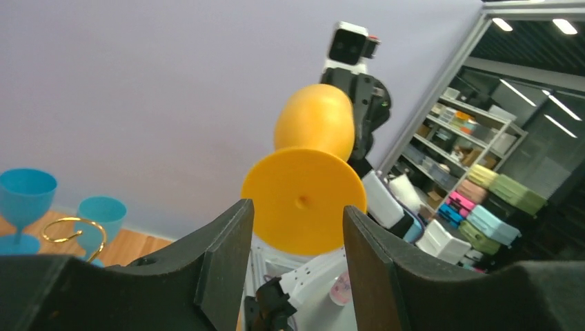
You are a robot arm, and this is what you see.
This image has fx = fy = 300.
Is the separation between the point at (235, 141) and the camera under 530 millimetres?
Nope.
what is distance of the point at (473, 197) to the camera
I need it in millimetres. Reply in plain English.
In this image, the depth of the point at (473, 197) is roughly 3803 millimetres.
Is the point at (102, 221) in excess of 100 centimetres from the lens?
Nope.
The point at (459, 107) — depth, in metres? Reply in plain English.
The estimated depth of the point at (459, 107) from the camera is 4.448 metres.
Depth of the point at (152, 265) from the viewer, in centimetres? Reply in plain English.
The camera sees the point at (152, 265) at a depth of 6.7 centimetres.
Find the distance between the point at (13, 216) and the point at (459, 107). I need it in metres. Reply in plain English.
The vector from the point at (13, 216) to the point at (459, 107) has a length of 4.998 metres.
